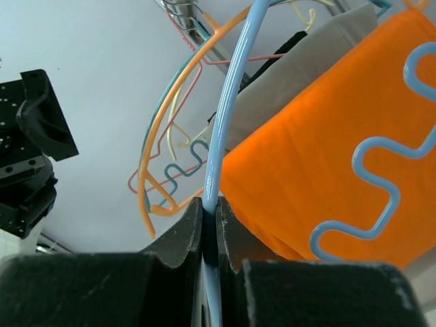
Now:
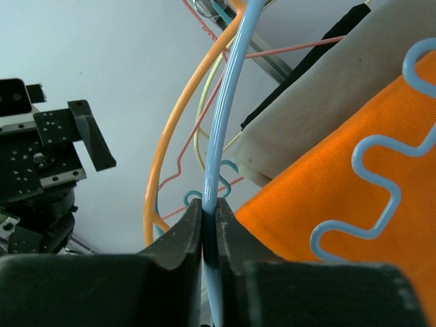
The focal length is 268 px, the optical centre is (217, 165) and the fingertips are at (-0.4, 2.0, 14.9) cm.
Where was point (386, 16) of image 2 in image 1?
[312, 42]
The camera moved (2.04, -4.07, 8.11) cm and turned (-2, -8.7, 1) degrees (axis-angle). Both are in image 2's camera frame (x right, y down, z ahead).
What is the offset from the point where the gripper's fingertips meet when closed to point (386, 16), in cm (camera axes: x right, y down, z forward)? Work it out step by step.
In image 1: (312, 42)
Lens distortion: small, but there's too little parallax to triangulate reliably
Depth ≈ 22.5 cm
Right of the camera ≈ 14.4 cm
Down from the camera ≈ -12.7 cm
From the fingertips = (right, down, depth) - fingertips = (14.4, -12.7, 22.5) - (-0.4, 2.0, 14.9) = (14.8, -14.7, 7.6) cm
If I closed now, would that point be between the fingertips? no
